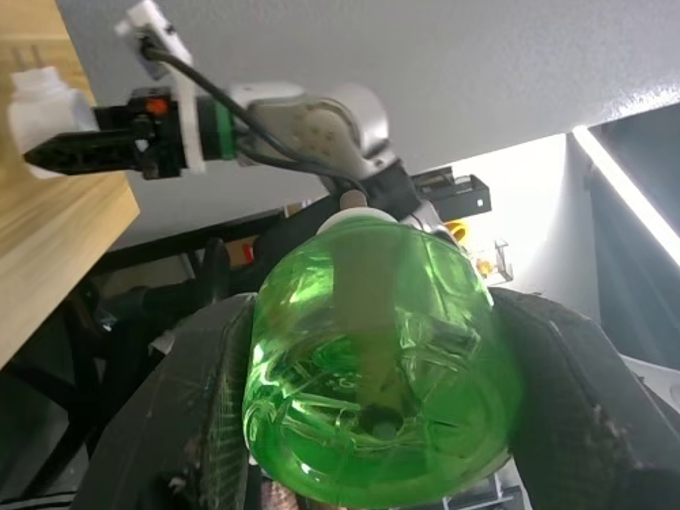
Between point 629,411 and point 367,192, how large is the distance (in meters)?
0.329

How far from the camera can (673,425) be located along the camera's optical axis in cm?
6.3

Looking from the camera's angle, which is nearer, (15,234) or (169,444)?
(169,444)

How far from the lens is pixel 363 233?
0.097 metres

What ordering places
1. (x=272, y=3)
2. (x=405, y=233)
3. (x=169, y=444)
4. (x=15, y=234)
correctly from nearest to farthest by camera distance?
(x=169, y=444) < (x=405, y=233) < (x=15, y=234) < (x=272, y=3)

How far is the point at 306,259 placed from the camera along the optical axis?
0.098 m

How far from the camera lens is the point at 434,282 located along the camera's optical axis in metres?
0.086

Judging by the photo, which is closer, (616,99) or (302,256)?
(302,256)

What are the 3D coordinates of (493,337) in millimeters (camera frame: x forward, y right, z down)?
(80, 23, 12)

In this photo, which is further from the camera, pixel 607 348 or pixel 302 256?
pixel 302 256

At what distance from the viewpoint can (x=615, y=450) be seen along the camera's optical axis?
0.061 metres

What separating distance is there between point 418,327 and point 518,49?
0.861m

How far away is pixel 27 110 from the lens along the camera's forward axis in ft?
1.188

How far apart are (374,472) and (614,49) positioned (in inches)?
37.38

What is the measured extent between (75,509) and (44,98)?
0.379 meters

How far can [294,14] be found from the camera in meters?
0.749

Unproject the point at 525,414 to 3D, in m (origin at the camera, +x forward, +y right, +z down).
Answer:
(0.081, 0.028, 0.024)

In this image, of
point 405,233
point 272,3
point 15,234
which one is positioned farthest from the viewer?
point 272,3

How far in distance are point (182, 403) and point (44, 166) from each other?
0.371 metres

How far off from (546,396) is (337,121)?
1.002 feet

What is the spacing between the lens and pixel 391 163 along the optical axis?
1.252 feet

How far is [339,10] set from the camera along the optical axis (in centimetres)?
75.3

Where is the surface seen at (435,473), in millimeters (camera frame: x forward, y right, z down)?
(86, 15, 35)
